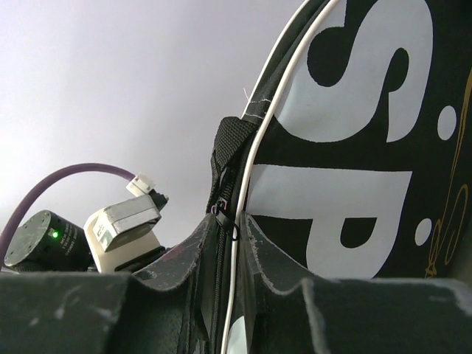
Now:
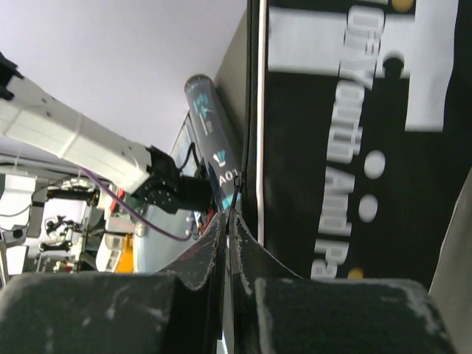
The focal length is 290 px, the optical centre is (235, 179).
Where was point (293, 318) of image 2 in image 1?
on the gripper
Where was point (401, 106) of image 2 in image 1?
out of view
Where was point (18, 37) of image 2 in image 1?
[76, 197]
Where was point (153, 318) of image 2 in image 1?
on the gripper
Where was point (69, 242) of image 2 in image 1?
hidden
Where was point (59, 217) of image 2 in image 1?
hidden
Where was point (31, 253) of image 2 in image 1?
hidden
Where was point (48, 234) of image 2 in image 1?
hidden
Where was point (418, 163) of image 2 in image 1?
out of view
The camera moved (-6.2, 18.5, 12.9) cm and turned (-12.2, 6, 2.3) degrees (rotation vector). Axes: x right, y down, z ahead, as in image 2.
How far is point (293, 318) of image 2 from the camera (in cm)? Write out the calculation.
Same point in image 1: it moves with the camera, so can't triangulate
Estimated depth ≈ 3.1 cm
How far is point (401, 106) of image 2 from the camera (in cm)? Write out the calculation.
Same point in image 1: out of view, so can't triangulate
Estimated depth ≈ 17.1 cm
